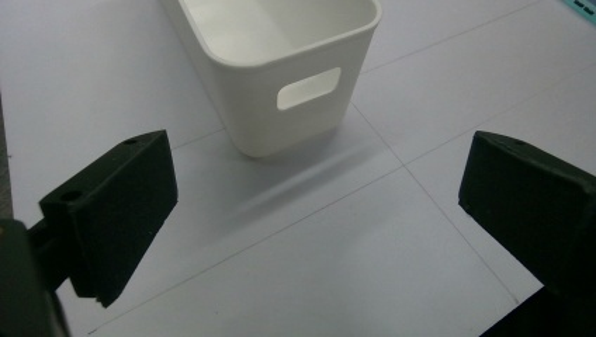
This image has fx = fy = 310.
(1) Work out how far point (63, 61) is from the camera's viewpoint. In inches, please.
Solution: 10.4 inches
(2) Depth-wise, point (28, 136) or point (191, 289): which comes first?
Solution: Point (191, 289)
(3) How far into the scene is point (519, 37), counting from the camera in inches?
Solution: 11.9 inches
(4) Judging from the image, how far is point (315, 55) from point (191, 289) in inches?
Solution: 5.8 inches
